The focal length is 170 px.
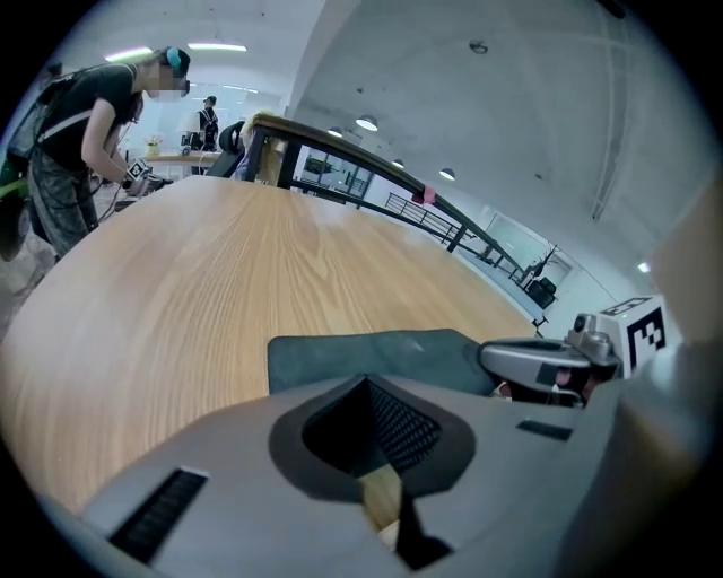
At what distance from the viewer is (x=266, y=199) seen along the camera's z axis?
1.246 feet

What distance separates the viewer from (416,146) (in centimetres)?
390.8

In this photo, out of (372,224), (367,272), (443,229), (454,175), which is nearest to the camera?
(367,272)

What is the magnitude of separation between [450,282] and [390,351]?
34.9 cm

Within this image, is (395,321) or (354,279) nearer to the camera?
(395,321)

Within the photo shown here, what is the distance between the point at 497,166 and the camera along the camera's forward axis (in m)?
2.812

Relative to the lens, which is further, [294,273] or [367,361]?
[294,273]

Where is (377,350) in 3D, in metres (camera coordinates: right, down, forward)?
(0.013, 0.052, 0.137)

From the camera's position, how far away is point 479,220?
4.291 metres

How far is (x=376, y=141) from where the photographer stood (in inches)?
174.54

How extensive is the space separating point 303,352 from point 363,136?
640.5 centimetres

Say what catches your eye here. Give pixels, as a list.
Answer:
- person [85, 148]

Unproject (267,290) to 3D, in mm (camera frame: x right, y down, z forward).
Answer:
(-92, 2, 153)

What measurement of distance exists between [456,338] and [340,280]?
0.161 meters

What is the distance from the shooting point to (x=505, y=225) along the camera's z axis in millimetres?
3878

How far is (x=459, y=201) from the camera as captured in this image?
14.917 feet

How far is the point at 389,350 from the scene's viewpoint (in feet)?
0.459

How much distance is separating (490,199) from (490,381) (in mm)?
5647
